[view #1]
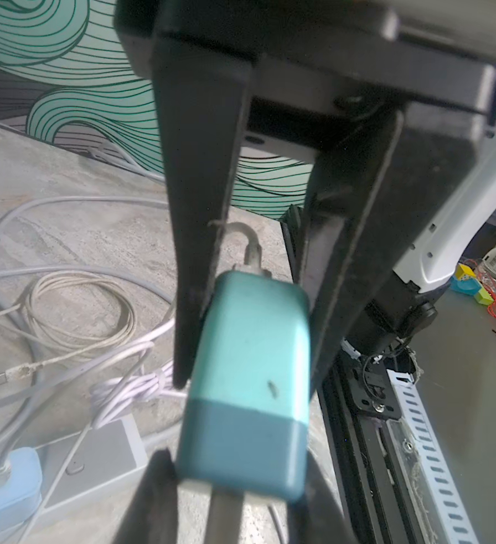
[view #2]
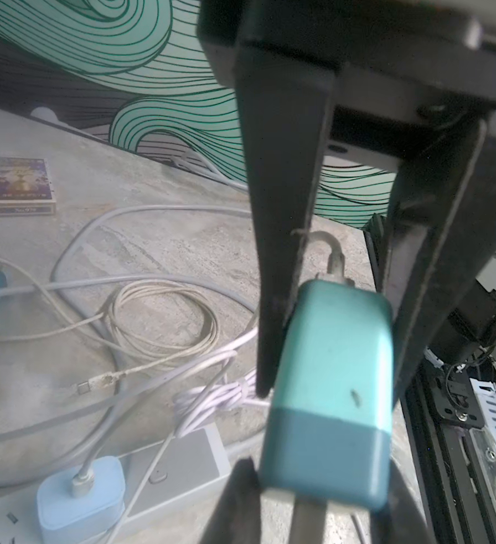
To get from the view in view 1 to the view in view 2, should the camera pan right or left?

Left.

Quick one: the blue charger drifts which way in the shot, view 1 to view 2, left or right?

Right.

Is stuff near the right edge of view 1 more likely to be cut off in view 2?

Yes.

